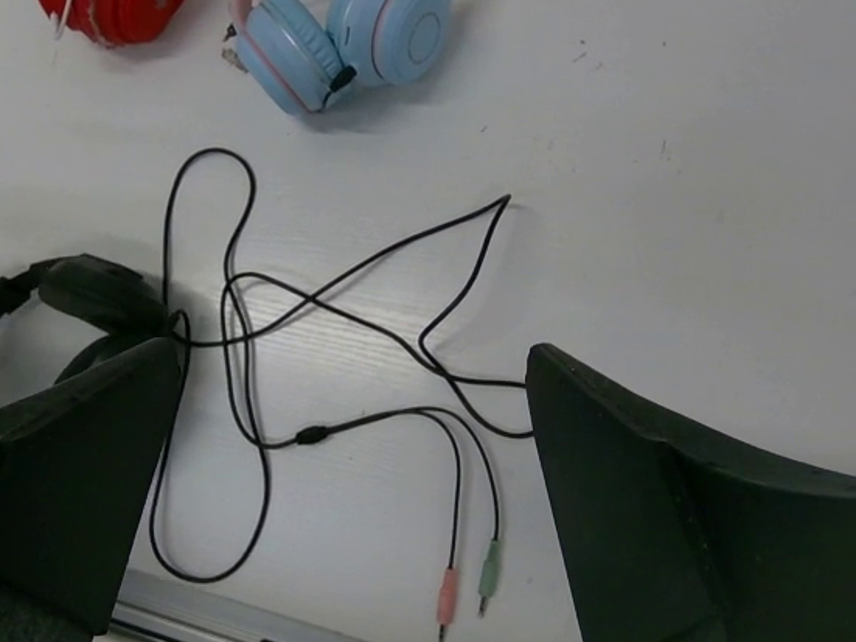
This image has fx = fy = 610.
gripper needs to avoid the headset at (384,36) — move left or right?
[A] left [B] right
[A]

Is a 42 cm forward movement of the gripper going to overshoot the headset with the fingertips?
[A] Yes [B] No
[A]

